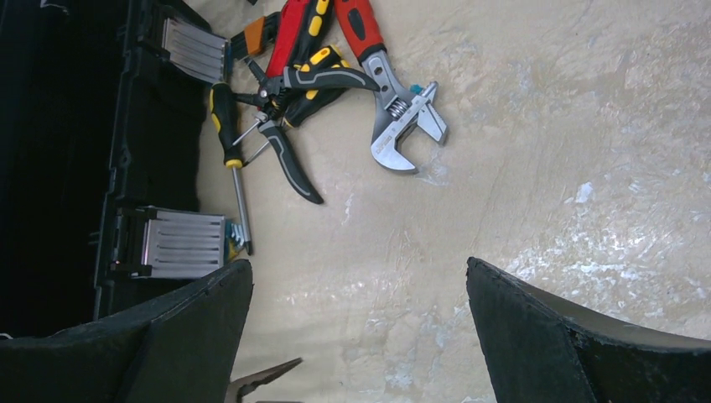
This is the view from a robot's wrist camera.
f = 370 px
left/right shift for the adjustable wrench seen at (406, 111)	0.04 m to the right
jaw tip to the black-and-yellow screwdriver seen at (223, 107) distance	0.32 m
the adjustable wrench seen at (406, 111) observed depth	0.31 m
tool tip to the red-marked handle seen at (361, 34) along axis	0.28 m
